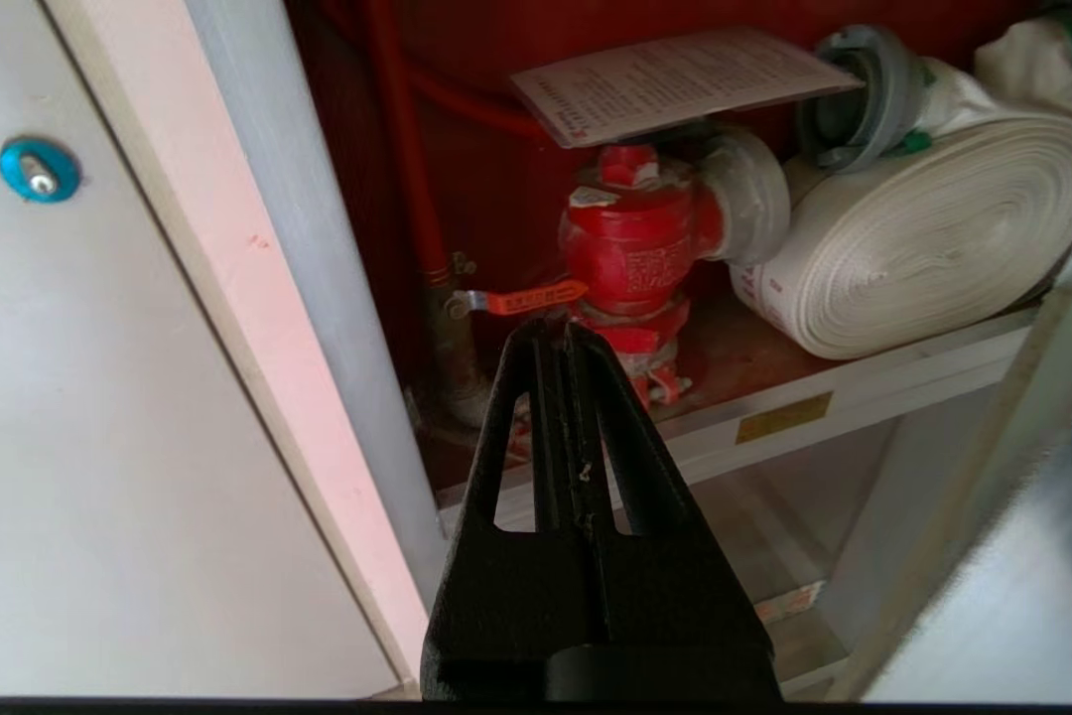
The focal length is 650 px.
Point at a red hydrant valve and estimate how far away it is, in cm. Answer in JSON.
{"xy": [633, 243], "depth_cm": 46.0}
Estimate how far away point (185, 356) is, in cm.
62.0
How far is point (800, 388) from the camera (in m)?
0.57
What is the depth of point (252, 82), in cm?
28.1
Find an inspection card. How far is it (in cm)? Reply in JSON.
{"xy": [678, 83], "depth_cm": 42.1}
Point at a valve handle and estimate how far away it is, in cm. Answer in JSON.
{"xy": [529, 297], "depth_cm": 47.0}
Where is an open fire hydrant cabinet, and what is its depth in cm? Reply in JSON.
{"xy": [331, 259], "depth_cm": 34.6}
